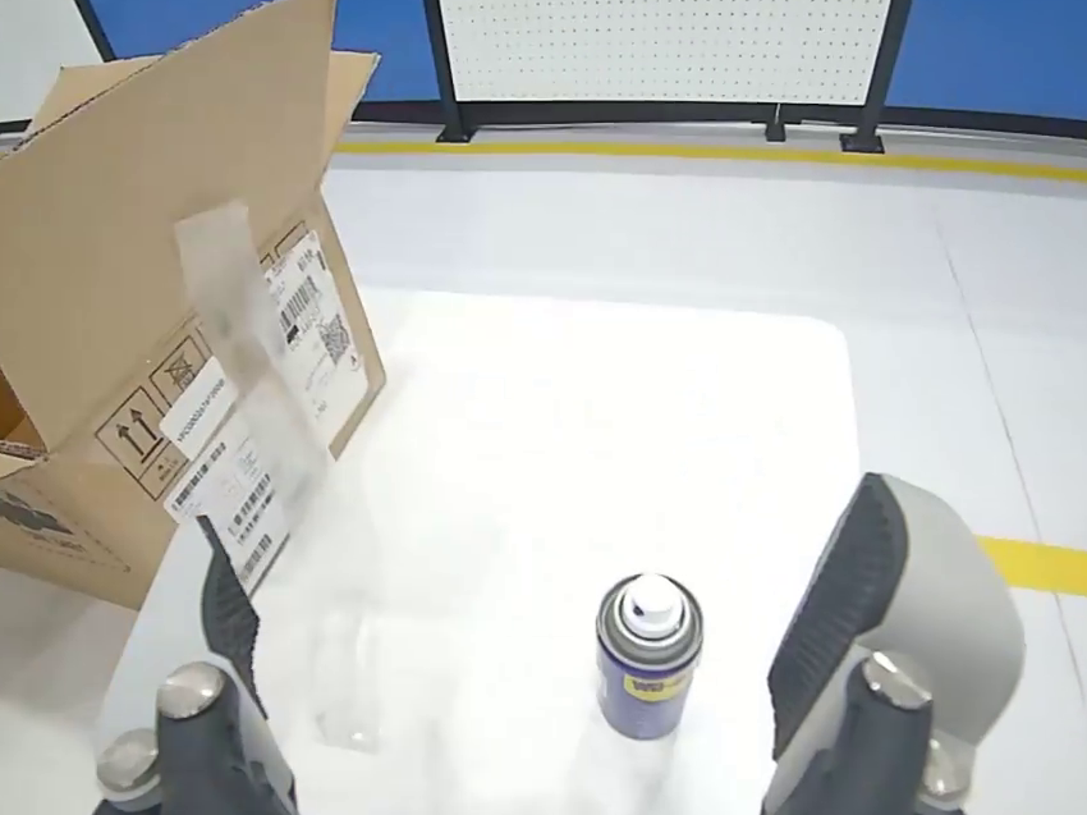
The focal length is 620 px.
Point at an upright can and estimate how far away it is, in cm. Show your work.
Pixel: (650, 658)
Edges: (596, 656), (700, 656)
Span in pixels = 700 − 596 = 104 px
Real span ≈ 4.4 cm
Distance from the camera = focal length × real span / span in pixels = 620 × 4.4 / 104 = 26.2 cm
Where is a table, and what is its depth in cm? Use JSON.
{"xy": [582, 394], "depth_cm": 46.3}
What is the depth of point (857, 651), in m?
0.08
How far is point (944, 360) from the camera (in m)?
1.38
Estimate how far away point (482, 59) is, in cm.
215.8
